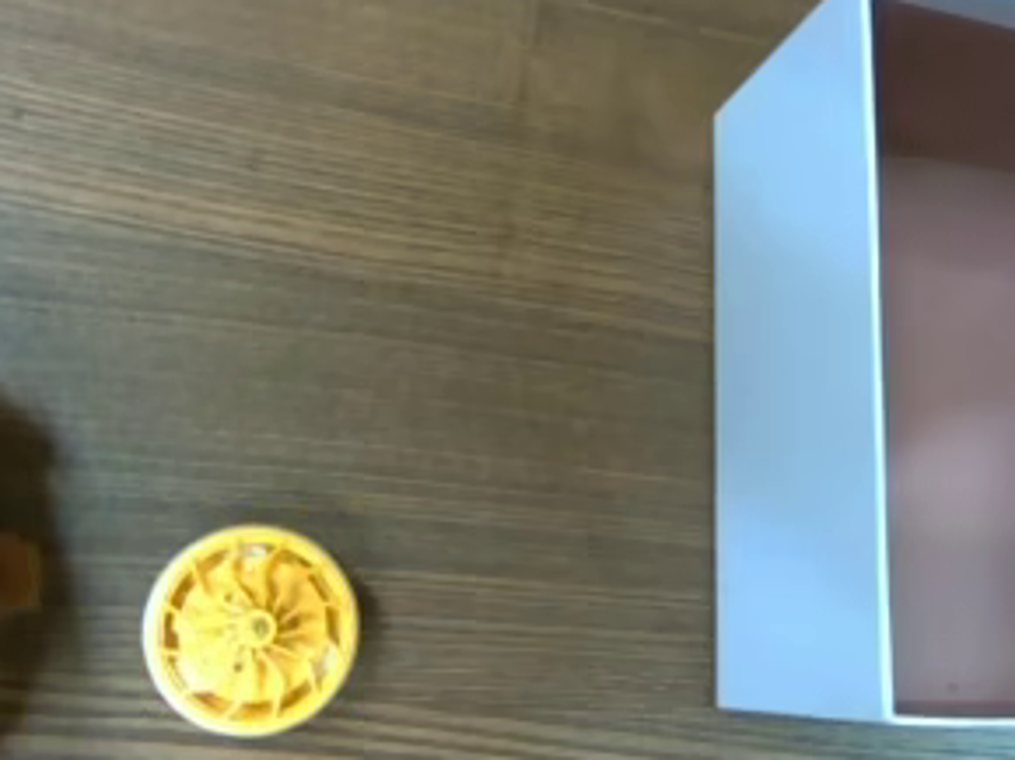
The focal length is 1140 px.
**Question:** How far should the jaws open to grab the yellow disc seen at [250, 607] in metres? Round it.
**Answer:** 0.05 m

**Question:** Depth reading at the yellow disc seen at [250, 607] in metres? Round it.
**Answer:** 0.28 m

